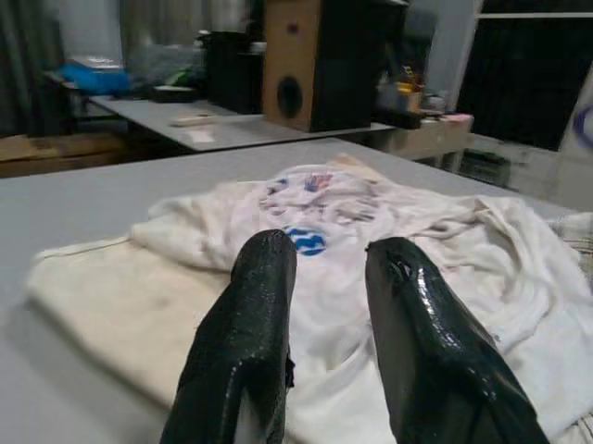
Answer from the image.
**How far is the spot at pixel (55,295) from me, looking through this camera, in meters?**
The spot at pixel (55,295) sits about 0.280 meters away.

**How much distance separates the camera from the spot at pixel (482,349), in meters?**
0.062 meters from the camera.

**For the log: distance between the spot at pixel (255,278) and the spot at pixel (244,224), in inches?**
12.1 inches

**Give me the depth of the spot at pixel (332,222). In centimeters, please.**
39.1 centimeters from the camera.

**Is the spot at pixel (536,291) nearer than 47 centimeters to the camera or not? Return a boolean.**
True

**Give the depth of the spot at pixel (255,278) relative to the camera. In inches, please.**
About 2.9 inches from the camera.

